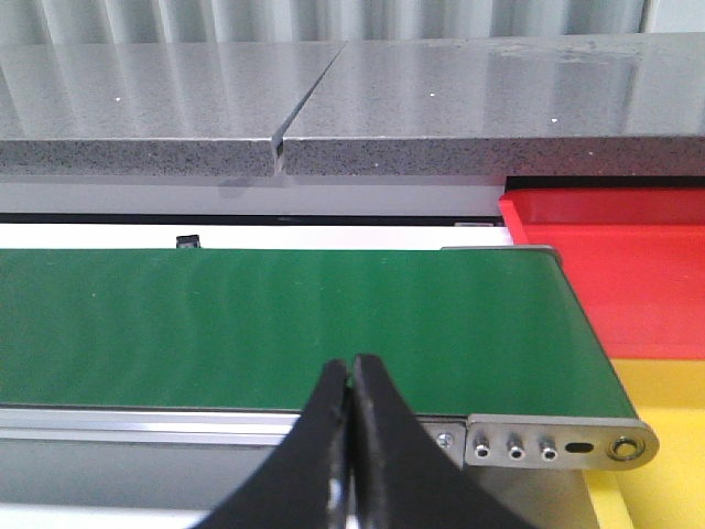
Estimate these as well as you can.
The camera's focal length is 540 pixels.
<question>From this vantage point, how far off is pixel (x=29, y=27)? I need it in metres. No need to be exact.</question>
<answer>1.12 metres.</answer>
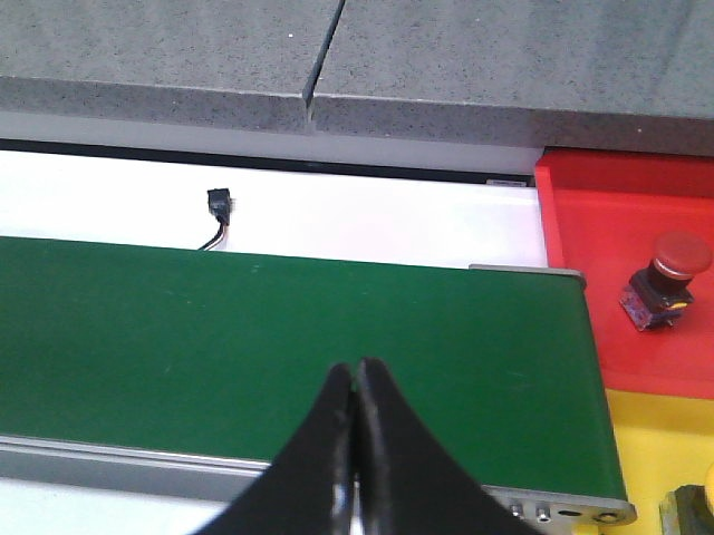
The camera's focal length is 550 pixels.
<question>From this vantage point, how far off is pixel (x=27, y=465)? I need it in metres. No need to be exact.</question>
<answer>0.34 metres.</answer>
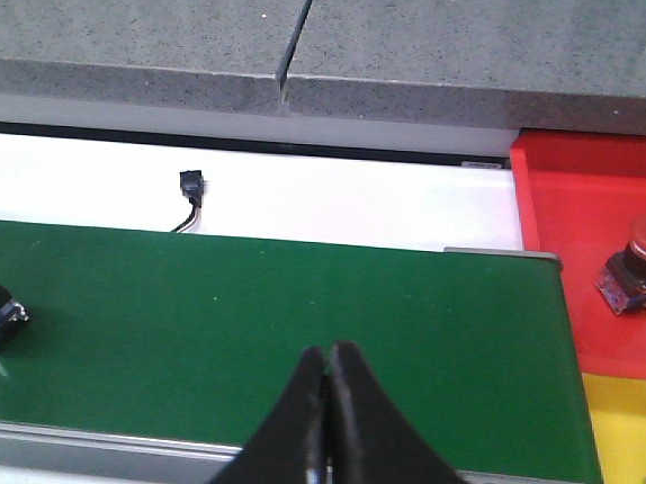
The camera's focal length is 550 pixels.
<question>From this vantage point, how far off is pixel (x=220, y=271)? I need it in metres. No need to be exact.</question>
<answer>0.38 metres.</answer>
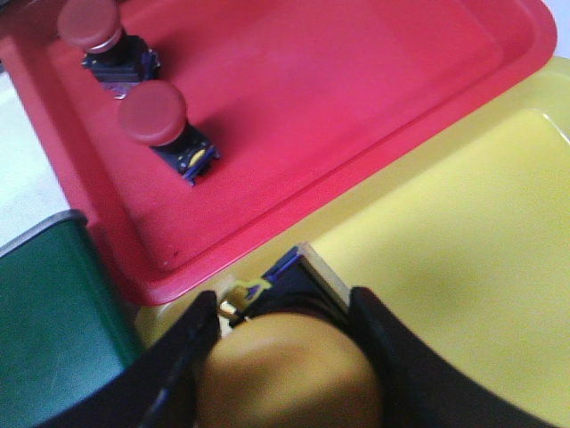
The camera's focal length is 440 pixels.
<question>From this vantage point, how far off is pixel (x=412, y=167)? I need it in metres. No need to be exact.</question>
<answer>0.29 metres.</answer>
